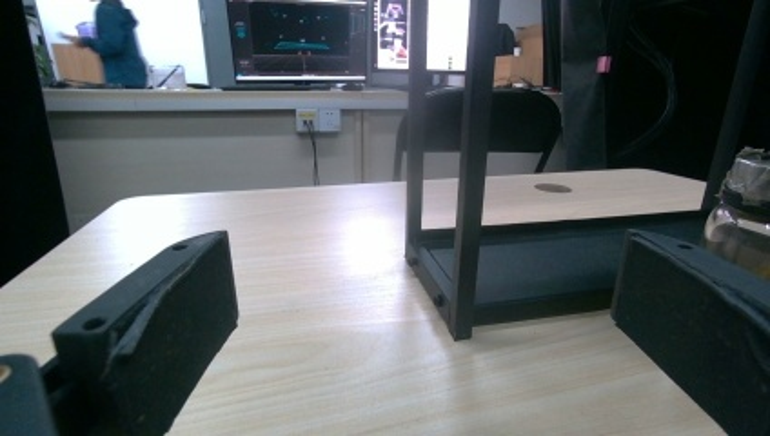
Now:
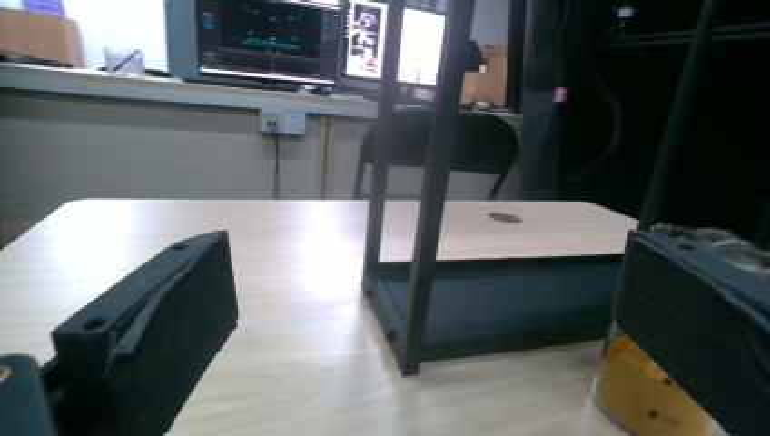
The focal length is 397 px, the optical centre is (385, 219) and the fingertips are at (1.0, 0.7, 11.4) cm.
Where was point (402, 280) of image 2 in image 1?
[447, 247]
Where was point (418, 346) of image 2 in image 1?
[469, 309]
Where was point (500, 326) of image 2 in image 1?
[558, 286]
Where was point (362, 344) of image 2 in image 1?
[409, 311]
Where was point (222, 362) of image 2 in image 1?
[265, 332]
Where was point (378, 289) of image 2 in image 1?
[423, 257]
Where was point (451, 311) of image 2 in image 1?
[502, 274]
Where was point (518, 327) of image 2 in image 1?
[579, 287]
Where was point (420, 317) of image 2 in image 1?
[468, 282]
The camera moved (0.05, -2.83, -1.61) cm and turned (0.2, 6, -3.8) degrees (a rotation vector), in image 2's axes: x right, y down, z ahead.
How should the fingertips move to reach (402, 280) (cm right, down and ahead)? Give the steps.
Same point in image 1: (447, 247)
Lens distortion: small
Without the rotation = (447, 247) rotated by (-0.2, -6, 3.8) degrees = (403, 251)
Parallax in y = 251 − 280 = -29 px
Pixels from centre = 251 − 219 = 32 px
Depth = (focal length × move down − pixels from centre × move ahead) ÷ parallax = (397 × (-2.83) − 32 × (-1.61)) ÷ (-29) = (-1123.51 − (-51.52)) ÷ (-29) = -1071.99 ÷ (-29) = 37.0 cm
Right of the camera = (x − centre x) × depth ÷ focal length = (402 − 385) × 37.0 ÷ 397 = 1.6 cm
Down from the camera = (y − centre y) × depth ÷ focal length = (280 − 219) × 37.0 ÷ 397 = 5.7 cm
From the fingertips = (right, down, depth) − fingertips = (1.6, 5.7, 37.0) − (1.0, 0.7, 11.4) = (0.6, 5.0, 25.6) cm
Is that point where the fingertips would close? no
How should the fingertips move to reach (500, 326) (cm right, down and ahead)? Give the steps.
Same point in image 1: (558, 286)
Lens distortion: small
Without the rotation = (558, 286) rotated by (-0.2, -6, 3.8) degrees = (506, 294)
Parallax in y = 294 − 326 = -32 px
Pixels from centre = 294 − 219 = 75 px
Depth = (focal length × move down − pixels from centre × move ahead) ÷ parallax = (397 × (-2.83) − 75 × (-1.61)) ÷ (-32) = (-1123.51 − (-120.75)) ÷ (-32) = -1002.76 ÷ (-32) = 31.3 cm
Right of the camera = (x − centre x) × depth ÷ focal length = (500 − 385) × 31.3 ÷ 397 = 9.1 cm
Down from the camera = (y − centre y) × depth ÷ focal length = (326 − 219) × 31.3 ÷ 397 = 8.4 cm
From the fingertips = (right, down, depth) − fingertips = (9.1, 8.4, 31.3) − (1.0, 0.7, 11.4) = (8.1, 7.7, 19.9) cm
Is that point where the fingertips would close? no
